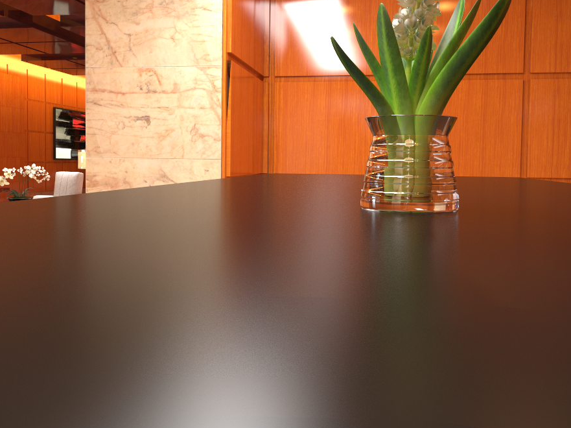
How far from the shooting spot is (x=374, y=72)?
2.03ft

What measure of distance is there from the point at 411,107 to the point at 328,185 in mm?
599

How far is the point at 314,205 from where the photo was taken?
68cm

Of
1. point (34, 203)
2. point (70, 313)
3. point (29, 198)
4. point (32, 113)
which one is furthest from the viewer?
point (32, 113)

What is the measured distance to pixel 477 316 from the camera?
20 cm

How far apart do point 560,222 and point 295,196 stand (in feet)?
1.27

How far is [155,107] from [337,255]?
357 centimetres

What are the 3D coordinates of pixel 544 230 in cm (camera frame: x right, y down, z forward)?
(20, 1, 45)

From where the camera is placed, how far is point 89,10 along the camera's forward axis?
3.72 meters

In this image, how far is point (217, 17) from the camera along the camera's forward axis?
3.59m

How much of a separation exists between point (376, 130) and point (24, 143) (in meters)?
15.2

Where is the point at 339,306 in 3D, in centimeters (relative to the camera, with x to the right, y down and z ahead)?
(2, 3, 21)

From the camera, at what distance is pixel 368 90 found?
1.95 ft

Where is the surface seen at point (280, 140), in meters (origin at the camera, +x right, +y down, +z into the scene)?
(-0.04, -0.61, 4.72)

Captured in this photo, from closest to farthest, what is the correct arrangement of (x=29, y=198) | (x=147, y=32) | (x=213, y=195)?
1. (x=213, y=195)
2. (x=147, y=32)
3. (x=29, y=198)

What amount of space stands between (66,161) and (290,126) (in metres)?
13.4

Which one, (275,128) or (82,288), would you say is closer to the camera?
(82,288)

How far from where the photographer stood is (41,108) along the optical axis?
1511 centimetres

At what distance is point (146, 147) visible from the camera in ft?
12.3

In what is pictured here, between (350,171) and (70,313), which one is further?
(350,171)

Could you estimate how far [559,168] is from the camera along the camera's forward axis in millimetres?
4401

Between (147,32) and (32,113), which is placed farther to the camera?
(32,113)

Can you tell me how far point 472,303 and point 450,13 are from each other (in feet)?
15.3
